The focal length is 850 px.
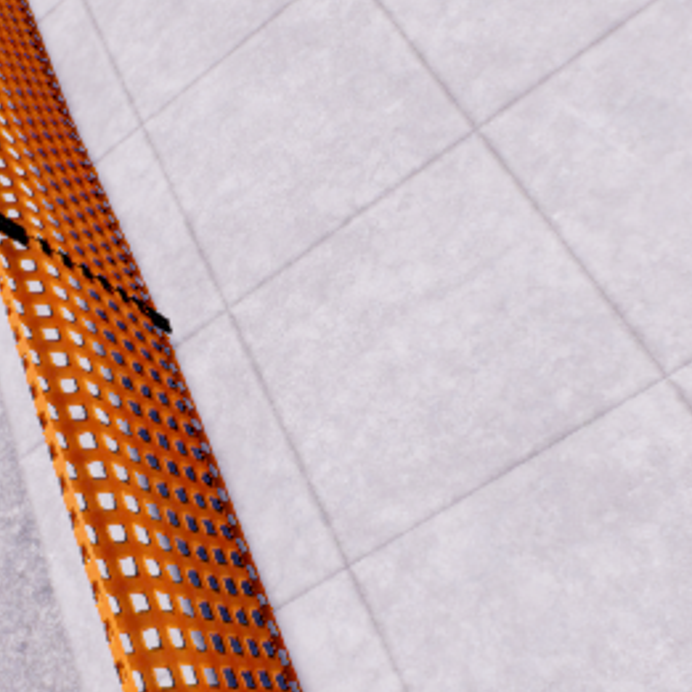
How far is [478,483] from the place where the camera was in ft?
9.64

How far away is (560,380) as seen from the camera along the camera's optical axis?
295 centimetres

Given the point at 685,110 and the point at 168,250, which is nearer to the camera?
the point at 685,110

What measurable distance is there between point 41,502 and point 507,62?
8.95 ft

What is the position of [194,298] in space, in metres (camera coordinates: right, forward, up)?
(-0.68, 3.74, 0.20)

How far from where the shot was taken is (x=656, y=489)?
271 cm

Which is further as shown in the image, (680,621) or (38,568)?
(38,568)

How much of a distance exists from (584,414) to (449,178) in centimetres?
110

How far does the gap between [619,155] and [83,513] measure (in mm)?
2222

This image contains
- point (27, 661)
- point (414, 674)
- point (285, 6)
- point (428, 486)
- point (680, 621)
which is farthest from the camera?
point (285, 6)

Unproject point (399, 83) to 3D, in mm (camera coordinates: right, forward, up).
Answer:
(211, 3683, 1104)

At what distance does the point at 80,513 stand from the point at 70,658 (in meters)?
1.71

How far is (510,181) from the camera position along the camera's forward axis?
10.8 ft

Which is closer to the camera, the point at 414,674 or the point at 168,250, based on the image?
the point at 414,674

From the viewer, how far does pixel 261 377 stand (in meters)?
3.45

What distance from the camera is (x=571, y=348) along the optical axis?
298 centimetres

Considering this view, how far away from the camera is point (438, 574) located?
288 centimetres

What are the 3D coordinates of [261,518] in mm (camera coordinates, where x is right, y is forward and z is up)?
(-335, 3231, -671)

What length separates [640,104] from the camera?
3.19 meters

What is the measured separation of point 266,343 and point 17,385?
1.39m

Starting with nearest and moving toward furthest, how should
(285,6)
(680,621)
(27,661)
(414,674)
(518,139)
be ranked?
1. (680,621)
2. (414,674)
3. (518,139)
4. (27,661)
5. (285,6)

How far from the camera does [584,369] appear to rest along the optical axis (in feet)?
9.62

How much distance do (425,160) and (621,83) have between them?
762 mm
